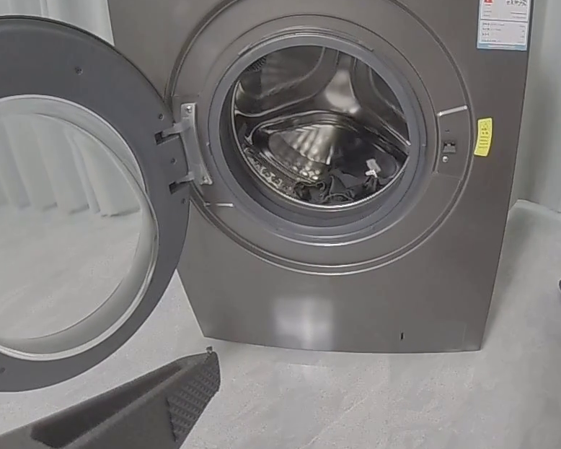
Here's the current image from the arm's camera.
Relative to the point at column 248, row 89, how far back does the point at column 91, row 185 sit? About 51.0 cm
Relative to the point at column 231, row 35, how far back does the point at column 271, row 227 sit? About 15.0 cm
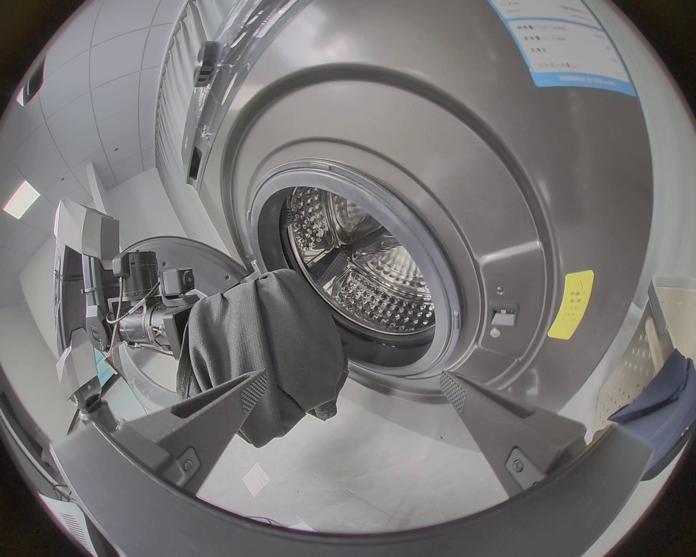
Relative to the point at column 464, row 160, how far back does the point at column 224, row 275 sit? About 23.5 cm
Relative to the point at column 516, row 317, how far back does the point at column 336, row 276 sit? About 45.5 cm
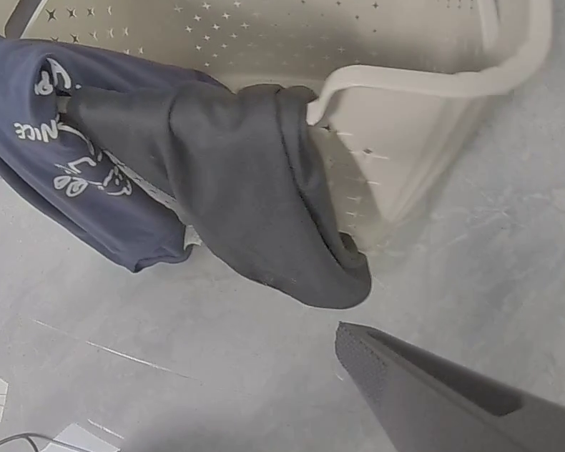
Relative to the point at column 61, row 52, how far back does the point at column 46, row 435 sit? About 27.1 cm
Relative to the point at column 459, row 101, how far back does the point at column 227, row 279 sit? About 33.9 cm
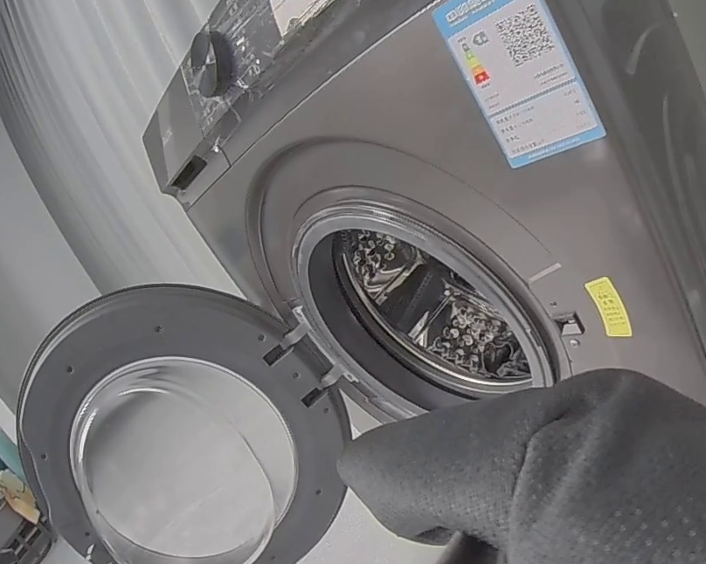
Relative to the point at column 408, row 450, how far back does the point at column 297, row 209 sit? About 39.0 cm
